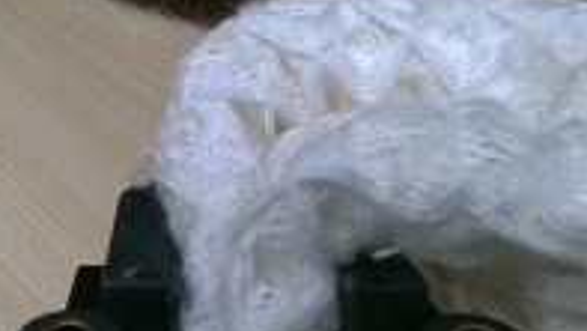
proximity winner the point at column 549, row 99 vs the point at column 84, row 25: point at column 549, row 99
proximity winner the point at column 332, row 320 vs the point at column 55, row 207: point at column 332, row 320
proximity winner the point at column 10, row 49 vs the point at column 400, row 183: point at column 400, row 183
